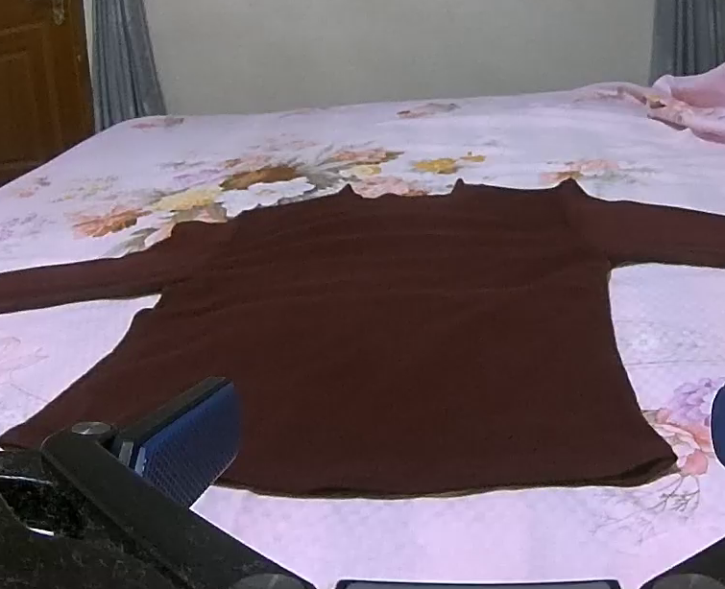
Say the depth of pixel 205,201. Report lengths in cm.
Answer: Somewhere near 95.0cm.
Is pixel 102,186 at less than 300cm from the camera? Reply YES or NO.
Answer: YES
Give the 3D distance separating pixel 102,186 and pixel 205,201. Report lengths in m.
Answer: Around 0.272m.
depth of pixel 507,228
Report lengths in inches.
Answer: Around 28.1in.
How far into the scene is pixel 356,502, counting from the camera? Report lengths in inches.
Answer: Looks like 14.9in.
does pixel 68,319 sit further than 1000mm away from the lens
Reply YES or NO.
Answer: NO
